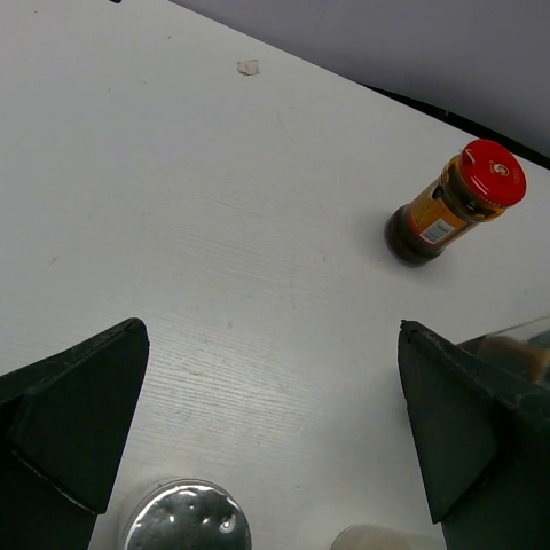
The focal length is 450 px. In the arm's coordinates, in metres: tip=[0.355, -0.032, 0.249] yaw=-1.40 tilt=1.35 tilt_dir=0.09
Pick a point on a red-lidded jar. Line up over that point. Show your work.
Red-lidded jar: at (480, 182)
Spot straight below the gripper: (174, 424)
Offset right in the picture ≈ 0.207 m
Offset up in the picture ≈ 0.182 m
Picture right, in the arm's axes = (cos(yaw), sin(yaw)) = (cos(-1.40), sin(-1.40)) = (0.170, -0.985)
Picture up, in the arm's axes = (-sin(yaw), cos(yaw)) = (0.985, 0.170)
Move = offset right × picture right + offset up × picture up = 0.207 × (0.170, -0.985) + 0.182 × (0.985, 0.170) = (0.214, -0.173) m
Target = tip + move = (0.355, -0.032) + (0.214, -0.173) = (0.569, -0.205) m
Distance to move = √(0.214² + (-0.173)²) = 0.275 m
Lined up to begin with (within 0.02 m)? 0.275 ≥ 0.02, so no
